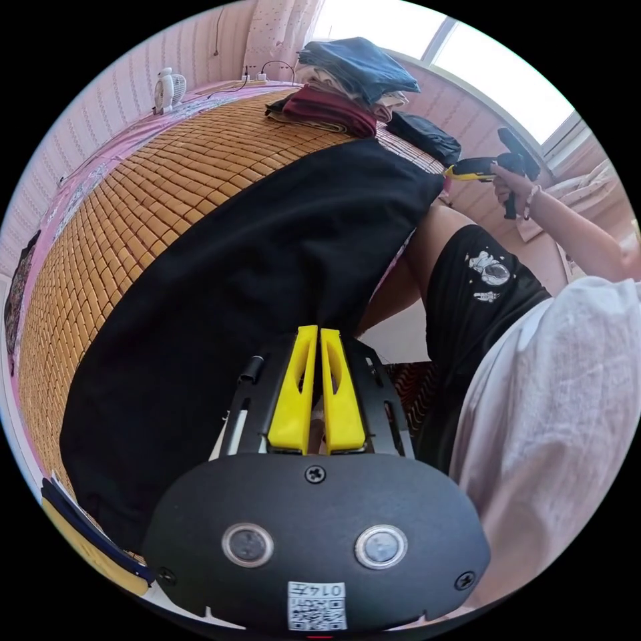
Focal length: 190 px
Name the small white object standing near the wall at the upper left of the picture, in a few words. a small white fan
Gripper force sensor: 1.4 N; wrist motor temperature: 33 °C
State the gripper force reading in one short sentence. The gripper force reading is 1.4 N.
Work out how far the black long pants at (267, 268) is from the camera's viewpoint. Report lengths in centimeters. Round it. approximately 21cm
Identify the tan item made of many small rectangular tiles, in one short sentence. It is a bamboo mat.
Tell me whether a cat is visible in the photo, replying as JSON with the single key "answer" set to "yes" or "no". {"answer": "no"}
Give the depth of the spot at pixel (273, 224) relative to the camera. Report lengths in centimeters. Round it. approximately 22cm
Which is farther from the spot the photo was taken from, the spot at pixel (356, 438) or the spot at pixel (338, 194)? the spot at pixel (338, 194)
What depth would a depth sensor at the camera report for the spot at pixel (259, 430) (centimeters)? Round it. approximately 6cm
